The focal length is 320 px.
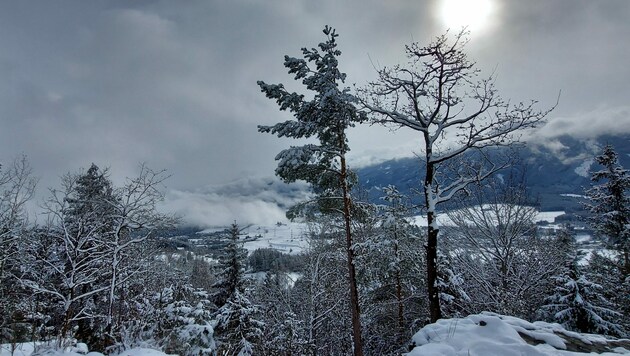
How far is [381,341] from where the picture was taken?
19359 millimetres

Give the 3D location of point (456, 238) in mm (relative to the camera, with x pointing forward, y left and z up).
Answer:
(15273, -6664, -2849)

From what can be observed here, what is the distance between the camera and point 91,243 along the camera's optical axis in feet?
59.8

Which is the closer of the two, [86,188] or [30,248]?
[30,248]

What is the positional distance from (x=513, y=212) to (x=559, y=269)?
3.74 m

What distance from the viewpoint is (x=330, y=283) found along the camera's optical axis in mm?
23672

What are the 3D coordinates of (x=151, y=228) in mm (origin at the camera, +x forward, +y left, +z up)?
(16734, 8436, -2606)

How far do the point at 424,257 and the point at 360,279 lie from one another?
4224mm

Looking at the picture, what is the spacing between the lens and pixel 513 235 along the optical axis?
14133 mm

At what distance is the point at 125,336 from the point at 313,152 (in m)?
9.15

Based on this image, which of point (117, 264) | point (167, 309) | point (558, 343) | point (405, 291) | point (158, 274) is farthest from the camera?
point (158, 274)

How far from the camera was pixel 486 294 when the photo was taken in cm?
1387

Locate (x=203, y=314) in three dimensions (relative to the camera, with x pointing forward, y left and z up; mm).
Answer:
(13938, 4792, -5866)

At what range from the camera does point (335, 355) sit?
81.2 ft

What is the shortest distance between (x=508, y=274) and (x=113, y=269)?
1794 cm

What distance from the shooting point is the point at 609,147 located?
18531 millimetres

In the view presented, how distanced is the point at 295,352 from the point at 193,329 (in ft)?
29.0

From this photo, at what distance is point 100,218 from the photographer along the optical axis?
16859 mm

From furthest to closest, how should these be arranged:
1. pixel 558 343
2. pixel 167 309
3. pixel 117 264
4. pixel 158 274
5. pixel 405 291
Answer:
pixel 158 274, pixel 405 291, pixel 117 264, pixel 167 309, pixel 558 343

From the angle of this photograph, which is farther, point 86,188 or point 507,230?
point 86,188

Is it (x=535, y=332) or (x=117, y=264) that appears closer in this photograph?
(x=535, y=332)

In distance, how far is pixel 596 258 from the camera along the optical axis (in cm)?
2569

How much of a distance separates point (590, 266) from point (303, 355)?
70.5 feet
